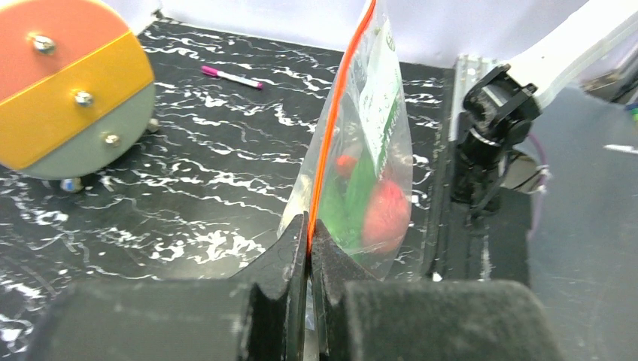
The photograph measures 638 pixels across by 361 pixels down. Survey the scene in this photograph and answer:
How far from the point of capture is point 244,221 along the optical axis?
0.460 m

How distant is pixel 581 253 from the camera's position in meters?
0.427

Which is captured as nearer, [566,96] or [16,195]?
[16,195]

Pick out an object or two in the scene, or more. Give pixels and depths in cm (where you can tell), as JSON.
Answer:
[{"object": "zip-top bag", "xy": [376, 150]}, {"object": "long green pepper", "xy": [353, 195]}, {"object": "red chili", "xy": [344, 164]}, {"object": "white label", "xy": [384, 83]}, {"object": "pink marker", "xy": [232, 77], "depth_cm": 64.9}, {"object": "pink-red round fruit", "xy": [386, 214]}]

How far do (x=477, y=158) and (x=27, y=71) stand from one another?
586 millimetres

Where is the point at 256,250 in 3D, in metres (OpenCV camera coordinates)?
(-0.075, 0.090, 0.433)

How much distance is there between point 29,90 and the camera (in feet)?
1.206

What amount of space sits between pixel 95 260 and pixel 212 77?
40.3 centimetres

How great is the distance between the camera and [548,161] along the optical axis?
1.707ft

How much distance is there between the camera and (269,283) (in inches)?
2.95

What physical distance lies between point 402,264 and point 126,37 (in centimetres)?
47.8

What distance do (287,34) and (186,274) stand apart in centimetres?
57.9

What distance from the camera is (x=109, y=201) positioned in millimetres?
481

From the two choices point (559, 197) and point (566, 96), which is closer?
point (559, 197)

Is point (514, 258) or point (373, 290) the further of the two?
point (514, 258)

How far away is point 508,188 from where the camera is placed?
1.598 feet

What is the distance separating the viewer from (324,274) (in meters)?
0.082

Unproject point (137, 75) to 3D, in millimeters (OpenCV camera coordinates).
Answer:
(-257, -158, 472)
